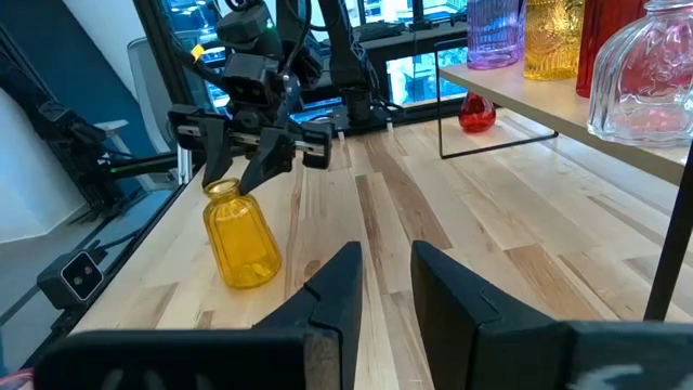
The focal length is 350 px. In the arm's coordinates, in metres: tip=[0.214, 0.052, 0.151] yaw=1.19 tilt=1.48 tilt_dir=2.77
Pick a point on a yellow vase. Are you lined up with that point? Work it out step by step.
Yellow vase: at (242, 238)
Going straight down, the gripper lands: below the image
Offset right in the image ≈ -0.141 m
Offset up in the image ≈ 0.207 m
Image right, in the arm's axes = (cos(yaw), sin(yaw)) = (cos(1.19), sin(1.19)) = (0.372, 0.928)
Image up, in the arm's axes = (-sin(yaw), cos(yaw)) = (-0.928, 0.372)
Move = offset right × image right + offset up × image up = -0.141 × (0.372, 0.928) + 0.207 × (-0.928, 0.372) = (-0.245, -0.054) m
Target = tip + move = (0.214, 0.052) + (-0.245, -0.054) = (-0.031, -0.002) m
Length of the move = √((-0.245)² + (-0.054)²) = 0.251 m
Lined up (within 0.02 m)? 0.251 ≥ 0.02, so no
